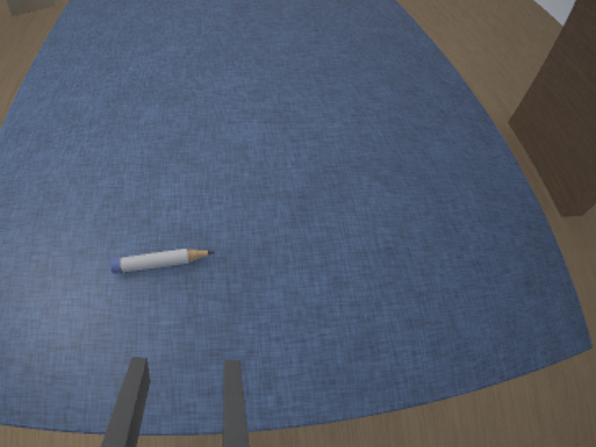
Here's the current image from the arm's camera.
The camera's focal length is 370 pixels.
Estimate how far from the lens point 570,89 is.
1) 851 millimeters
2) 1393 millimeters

2

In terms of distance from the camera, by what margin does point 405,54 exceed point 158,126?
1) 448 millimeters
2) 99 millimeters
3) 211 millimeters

3

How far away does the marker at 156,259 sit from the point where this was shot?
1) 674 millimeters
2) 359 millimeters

2

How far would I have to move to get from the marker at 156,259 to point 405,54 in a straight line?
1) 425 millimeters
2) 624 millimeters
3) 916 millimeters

2

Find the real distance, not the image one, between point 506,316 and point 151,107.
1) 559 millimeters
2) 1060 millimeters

1

